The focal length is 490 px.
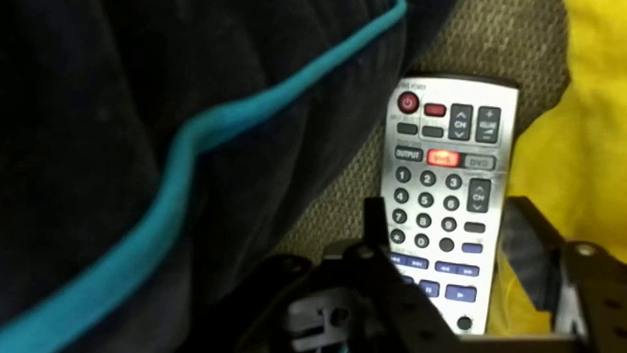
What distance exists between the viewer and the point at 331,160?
0.13 metres

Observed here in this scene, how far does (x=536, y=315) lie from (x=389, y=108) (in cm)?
9.7

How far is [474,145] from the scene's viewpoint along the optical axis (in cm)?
19.1

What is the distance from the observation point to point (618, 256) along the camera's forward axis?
0.489 feet

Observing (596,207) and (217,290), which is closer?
(217,290)

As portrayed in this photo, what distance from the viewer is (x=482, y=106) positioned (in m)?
0.18

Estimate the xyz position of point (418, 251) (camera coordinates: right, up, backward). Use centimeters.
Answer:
(4.6, -3.2, -20.9)

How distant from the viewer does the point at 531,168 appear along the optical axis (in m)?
0.18

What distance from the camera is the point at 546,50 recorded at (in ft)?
0.59

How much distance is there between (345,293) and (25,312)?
0.07 metres

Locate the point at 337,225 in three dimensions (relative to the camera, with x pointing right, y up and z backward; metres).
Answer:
(0.012, -0.023, -0.229)

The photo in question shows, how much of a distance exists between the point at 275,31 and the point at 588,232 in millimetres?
126

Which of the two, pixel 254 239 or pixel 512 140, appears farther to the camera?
pixel 512 140

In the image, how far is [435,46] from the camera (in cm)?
19.2

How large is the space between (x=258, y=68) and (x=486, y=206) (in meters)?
0.14

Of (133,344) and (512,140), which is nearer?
(133,344)

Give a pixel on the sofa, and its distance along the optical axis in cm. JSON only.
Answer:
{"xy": [509, 0], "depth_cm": 17.9}

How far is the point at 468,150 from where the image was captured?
7.56 inches
